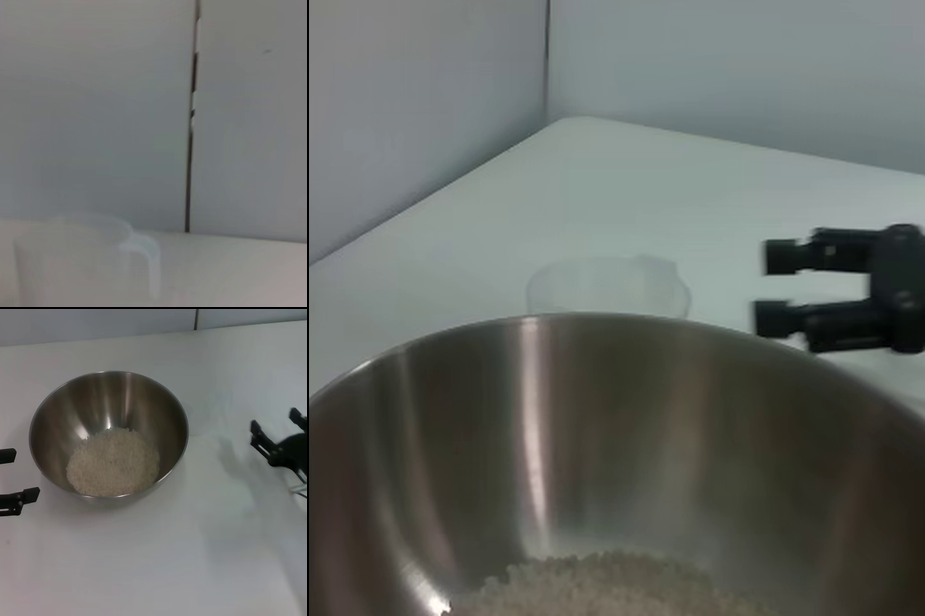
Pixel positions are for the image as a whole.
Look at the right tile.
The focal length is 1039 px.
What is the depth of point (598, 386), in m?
0.40
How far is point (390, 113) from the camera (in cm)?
66.7
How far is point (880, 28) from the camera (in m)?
0.80
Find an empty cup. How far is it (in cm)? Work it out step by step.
Position in the image: (609, 289)
Opposite edges: (529, 283), (685, 287)
Apparent span = √((685 − 529)² + (287 − 283)²) = 156 px
Actual span ≈ 9.5 cm
Depth = focal length × actual span ÷ apparent span = 1039 × 9.5 ÷ 156 = 63.3 cm
